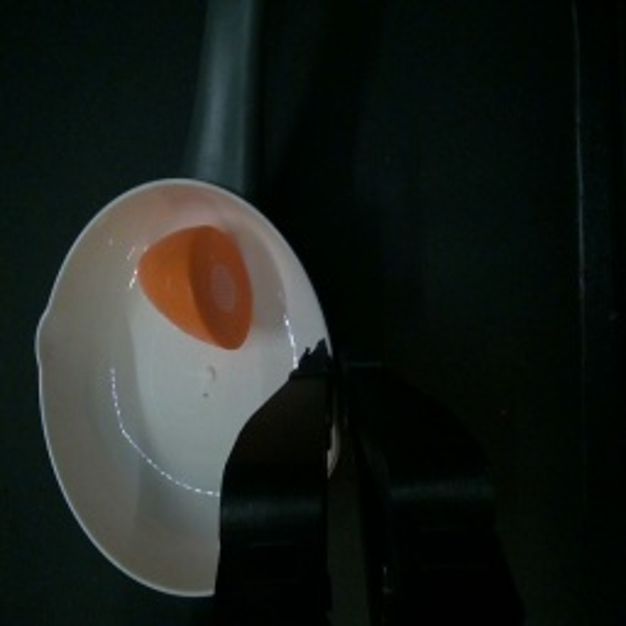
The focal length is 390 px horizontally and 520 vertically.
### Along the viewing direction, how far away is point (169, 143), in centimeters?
18.9 cm.

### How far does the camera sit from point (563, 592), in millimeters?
163 mm.

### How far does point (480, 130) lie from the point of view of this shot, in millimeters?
160 mm.

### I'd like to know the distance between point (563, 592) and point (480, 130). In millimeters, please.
152 mm.

